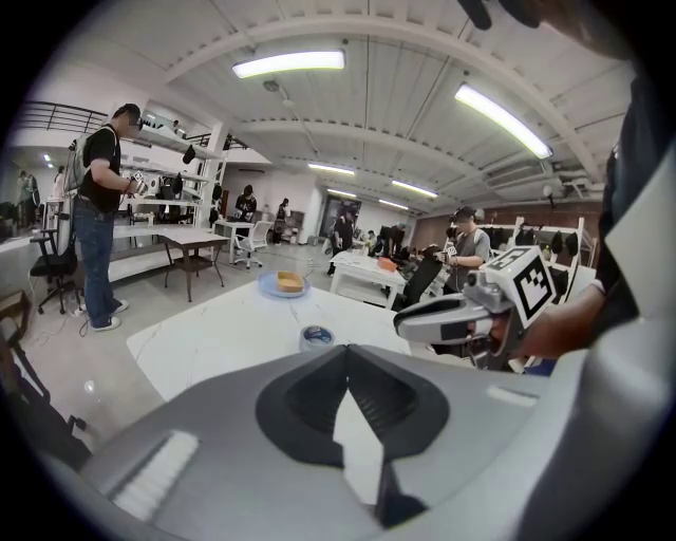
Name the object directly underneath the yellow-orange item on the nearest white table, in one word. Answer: plate
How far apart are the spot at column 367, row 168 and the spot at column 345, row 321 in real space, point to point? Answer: Approximately 4.72 meters
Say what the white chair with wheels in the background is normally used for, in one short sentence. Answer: It is used for sitting on, usually at a desk.
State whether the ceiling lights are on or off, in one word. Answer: on
